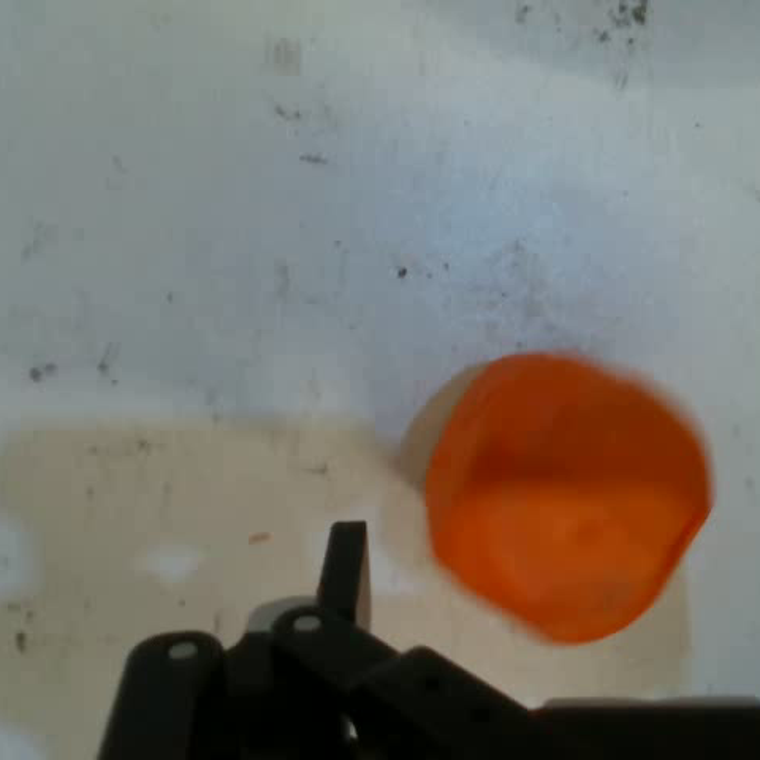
The physical width of the orange cup comes out to 6.5 cm.
Between the brownish stain at (x=165, y=524) and the orange cup at (x=567, y=496), the distance is 10.4 cm.
Looking through the camera, the brownish stain is about 24.7 cm away.
